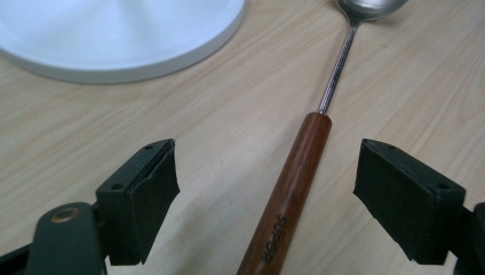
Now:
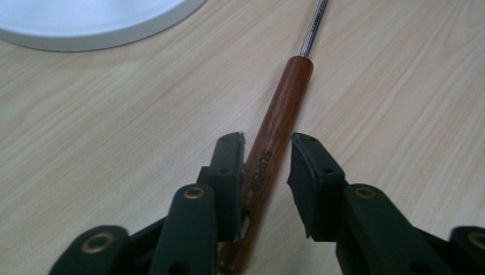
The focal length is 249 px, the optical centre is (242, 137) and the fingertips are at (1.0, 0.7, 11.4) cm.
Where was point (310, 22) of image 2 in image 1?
[329, 76]
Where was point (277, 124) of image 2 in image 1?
[293, 185]
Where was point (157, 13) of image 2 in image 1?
[177, 53]
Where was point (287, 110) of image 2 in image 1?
[305, 171]
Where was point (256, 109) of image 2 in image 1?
[271, 163]
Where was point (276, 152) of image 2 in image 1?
[291, 219]
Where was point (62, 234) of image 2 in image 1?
out of view
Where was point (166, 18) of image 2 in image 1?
[185, 58]
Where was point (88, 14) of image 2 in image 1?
[108, 48]
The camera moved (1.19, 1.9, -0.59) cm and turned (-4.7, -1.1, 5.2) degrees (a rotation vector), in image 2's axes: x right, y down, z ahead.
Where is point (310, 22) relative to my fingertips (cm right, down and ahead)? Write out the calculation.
In image 1: (329, 76)
Lens distortion: small
Without the rotation = (329, 76) rotated by (4.7, 1.1, -5.2) degrees = (330, 45)
Disparity in y = 45 - 22 = 23 px
Pixels from centre = 45 - 137 = -92 px
Depth = (focal length · move down - pixels from centre · move ahead) / disparity = (249 · 1.9 - (-92) · (-0.59)) / 23 = (473.1 - 54.28) / 23 = 418.82 / 23 = 18.2 cm
Right of the camera = (x - centre x) · depth / focal length = (310 - 242) · 18.2 / 249 = 5.0 cm
Down from the camera = (y - centre y) · depth / focal length = (22 - 137) · 18.2 / 249 = -8.4 cm
From the fingertips = (right, down, depth) - fingertips = (5.0, -8.4, 18.2) - (1.0, 0.7, 11.4) = (4.0, -9.1, 6.8) cm
Would closing now pinch that exact spot? no
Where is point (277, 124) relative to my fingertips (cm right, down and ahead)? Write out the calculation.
In image 1: (293, 185)
Lens distortion: small
Without the rotation = (293, 185) rotated by (4.7, 1.1, -5.2) degrees = (301, 159)
Disparity in y = 159 - 124 = 35 px
Pixels from centre = 159 - 137 = 22 px
Depth = (focal length · move down - pixels from centre · move ahead) / disparity = (249 · 1.9 - 22 · (-0.59)) / 35 = (473.1 - (-12.98)) / 35 = 486.08 / 35 = 13.9 cm
Right of the camera = (x - centre x) · depth / focal length = (277 - 242) · 13.9 / 249 = 2.0 cm
Down from the camera = (y - centre y) · depth / focal length = (124 - 137) · 13.9 / 249 = -0.7 cm
From the fingertips = (right, down, depth) - fingertips = (2.0, -0.7, 13.9) - (1.0, 0.7, 11.4) = (1.0, -1.4, 2.5) cm
Would closing now pinch that exact spot? no
